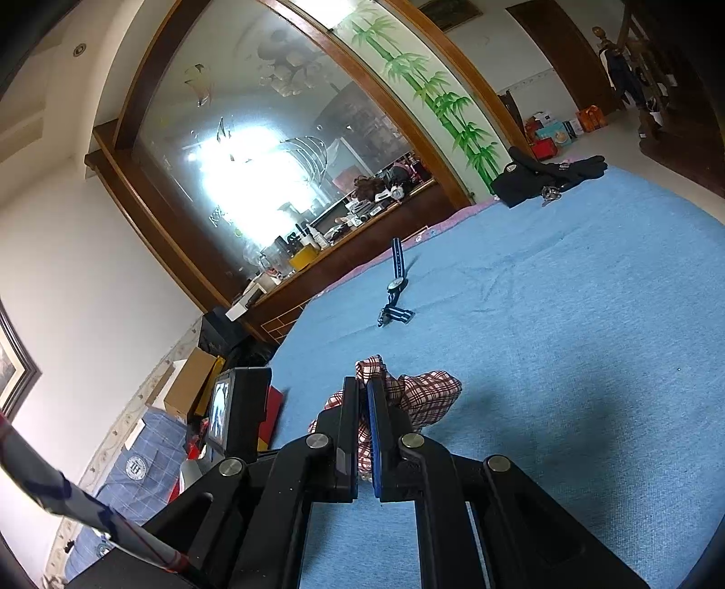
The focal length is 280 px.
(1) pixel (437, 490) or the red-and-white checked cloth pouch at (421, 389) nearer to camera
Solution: Pixel (437, 490)
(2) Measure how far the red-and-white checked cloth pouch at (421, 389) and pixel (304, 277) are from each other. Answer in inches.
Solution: 36.9 inches
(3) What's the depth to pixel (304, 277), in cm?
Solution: 103.6 centimeters
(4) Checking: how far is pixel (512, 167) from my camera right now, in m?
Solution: 0.449 meters
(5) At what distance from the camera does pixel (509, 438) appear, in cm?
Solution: 17.9 centimeters
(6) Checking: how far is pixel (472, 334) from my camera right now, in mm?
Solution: 302 millimeters
